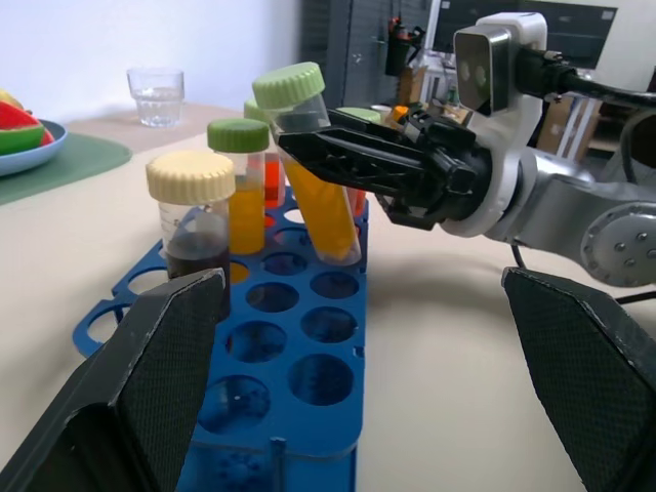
Now find how far point (x=190, y=201) is from the yellow tube near (x=312, y=194). Tell me briefly. Answer: Just about 80 mm.
How far does the yellow tube near (x=312, y=194) lie from the point of view of this shot? Tell me briefly. Answer: About 230 mm from the camera.
How far does the camera sit from the orange tube near (x=244, y=200)? Answer in a sentence. Answer: It's roughly 243 mm from the lens.
What's the range from the camera to point (x=190, y=201)? Tell me briefly. Answer: About 166 mm from the camera.
